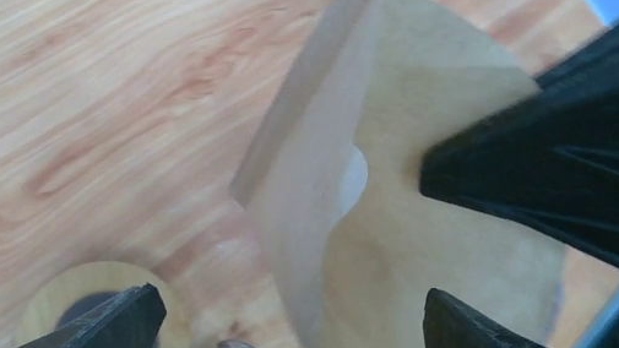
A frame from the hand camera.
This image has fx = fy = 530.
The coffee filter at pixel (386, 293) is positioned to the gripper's right.
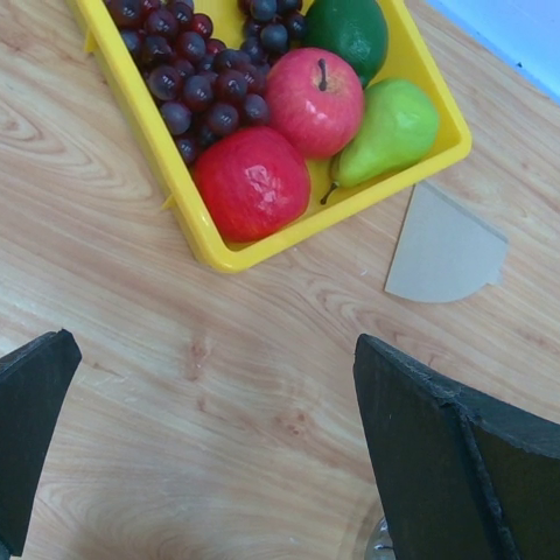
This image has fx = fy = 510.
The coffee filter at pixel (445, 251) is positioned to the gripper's right.
